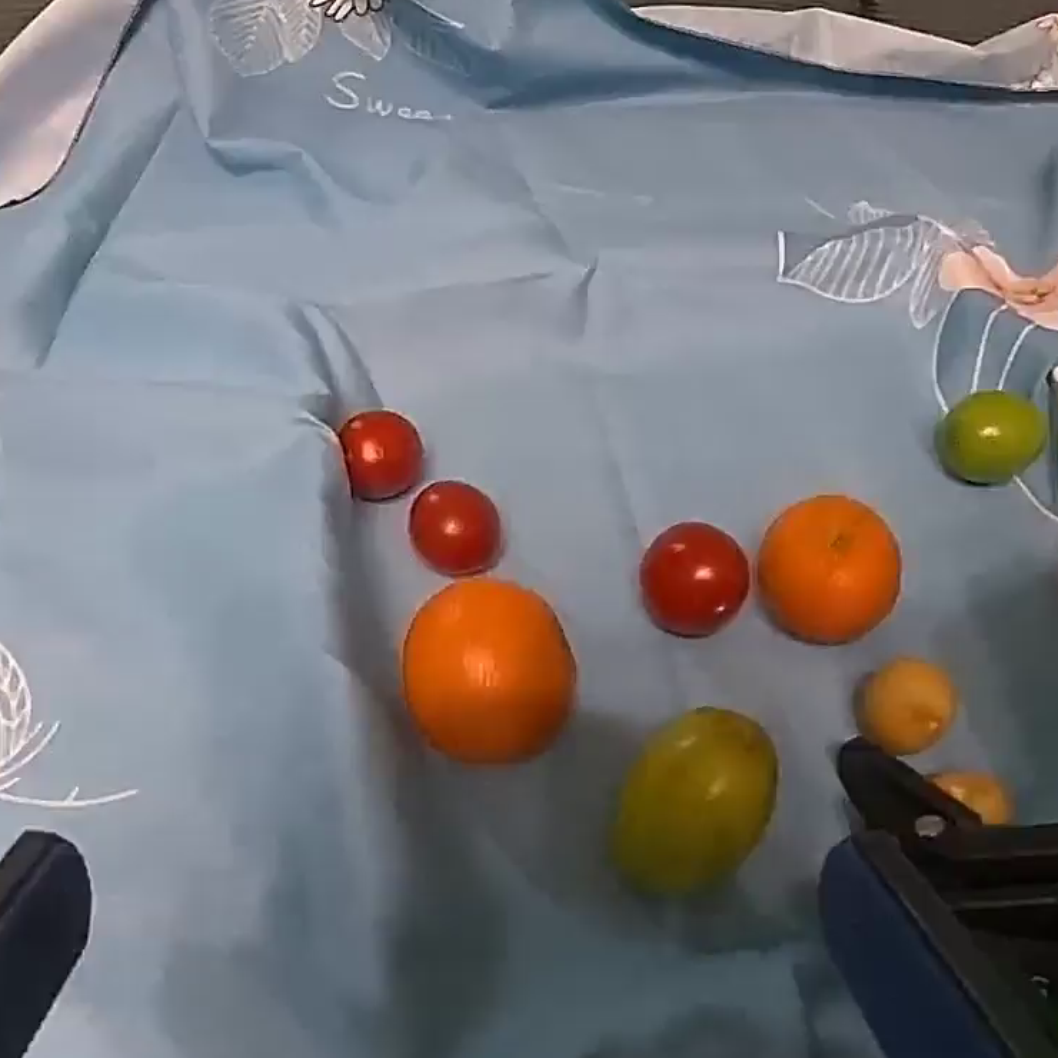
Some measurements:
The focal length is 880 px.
[request] Once the image is turned upside down by a half-turn rotation, is the yellow-green fruit @ (x=704, y=782) on the left or right of the orange @ (x=481, y=659)?
[reply] Left
[request] Would someone who claims the yellow-green fruit @ (x=704, y=782) lies right of the image centre be mistaken?
[reply] No
